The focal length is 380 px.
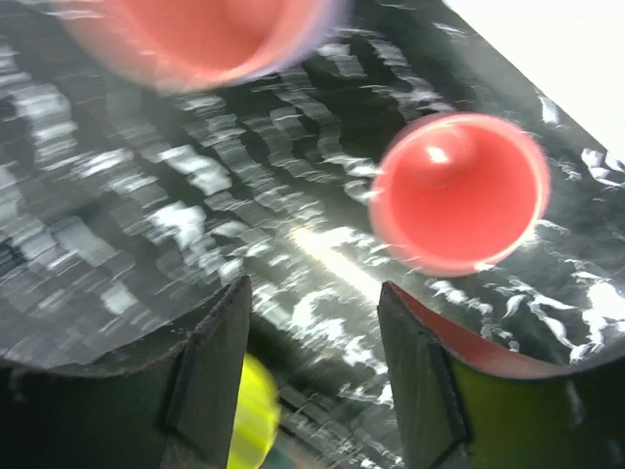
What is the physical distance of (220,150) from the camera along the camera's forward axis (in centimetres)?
31.1

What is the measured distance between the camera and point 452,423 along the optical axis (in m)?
0.069

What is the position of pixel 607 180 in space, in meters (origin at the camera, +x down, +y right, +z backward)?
(-0.041, 0.207, -0.268)

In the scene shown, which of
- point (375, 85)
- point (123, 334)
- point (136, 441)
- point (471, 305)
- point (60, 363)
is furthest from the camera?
point (60, 363)

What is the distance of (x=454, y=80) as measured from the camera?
0.855 feet

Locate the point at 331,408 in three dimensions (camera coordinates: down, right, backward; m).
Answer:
(0.179, 0.016, -0.402)

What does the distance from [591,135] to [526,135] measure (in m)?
0.041

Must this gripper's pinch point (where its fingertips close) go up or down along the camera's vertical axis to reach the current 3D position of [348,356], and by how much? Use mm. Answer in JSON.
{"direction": "down", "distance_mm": 94}

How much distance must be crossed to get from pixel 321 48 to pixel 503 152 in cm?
15.0

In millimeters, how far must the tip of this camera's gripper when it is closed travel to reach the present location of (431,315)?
54

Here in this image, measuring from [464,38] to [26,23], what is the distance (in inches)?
13.03

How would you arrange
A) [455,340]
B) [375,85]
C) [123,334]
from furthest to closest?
[123,334] > [375,85] > [455,340]

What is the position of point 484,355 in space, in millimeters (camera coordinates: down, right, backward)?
(24, 34, -77)

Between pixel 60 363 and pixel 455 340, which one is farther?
pixel 60 363

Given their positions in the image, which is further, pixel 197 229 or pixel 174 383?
pixel 197 229

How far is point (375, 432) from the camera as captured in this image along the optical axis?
404mm

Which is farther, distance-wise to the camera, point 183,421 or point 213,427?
point 213,427

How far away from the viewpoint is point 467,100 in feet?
0.865

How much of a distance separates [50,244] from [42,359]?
0.167 meters

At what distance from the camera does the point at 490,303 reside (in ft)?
1.055

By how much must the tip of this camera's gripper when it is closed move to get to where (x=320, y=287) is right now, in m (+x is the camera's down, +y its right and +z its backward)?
(0.025, 0.006, -0.196)

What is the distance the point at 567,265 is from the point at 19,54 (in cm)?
47.2

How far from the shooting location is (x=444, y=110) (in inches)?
10.60

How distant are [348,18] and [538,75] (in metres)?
0.133

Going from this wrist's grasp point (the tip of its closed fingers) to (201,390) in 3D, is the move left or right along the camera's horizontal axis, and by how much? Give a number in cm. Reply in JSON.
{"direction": "left", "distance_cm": 2.5}

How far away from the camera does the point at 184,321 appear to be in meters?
0.101

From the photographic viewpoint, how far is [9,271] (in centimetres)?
40.7
